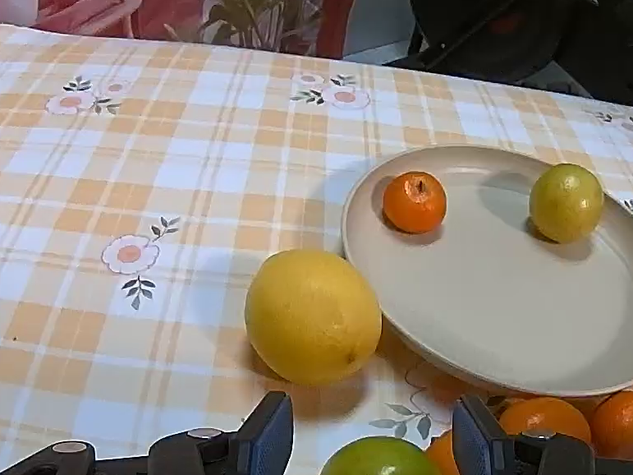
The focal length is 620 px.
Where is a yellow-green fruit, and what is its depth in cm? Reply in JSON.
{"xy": [310, 311], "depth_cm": 24.0}
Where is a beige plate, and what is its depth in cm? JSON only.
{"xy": [506, 307], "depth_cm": 32.1}
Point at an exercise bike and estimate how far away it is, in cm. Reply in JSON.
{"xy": [497, 3], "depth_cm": 134.8}
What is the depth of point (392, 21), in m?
1.659
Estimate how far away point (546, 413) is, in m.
0.239
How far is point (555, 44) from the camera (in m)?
1.314
